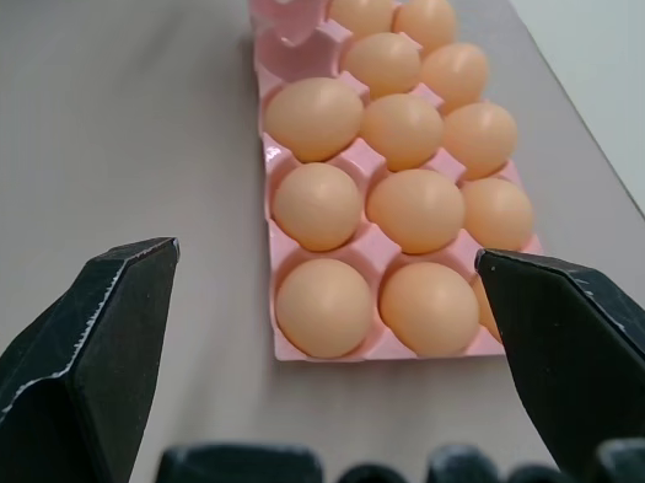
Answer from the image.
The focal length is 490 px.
Question: Quick check: width of the tan-orange egg seen at column 326, row 306? I need it in cm. Format: JSON
Answer: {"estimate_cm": 4.0}

Question: Kindly provide the distance between the front-row end cup seen at column 289, row 19 and the tan-orange egg seen at column 326, row 306. I need it in cm. Format: JSON
Answer: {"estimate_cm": 19.8}

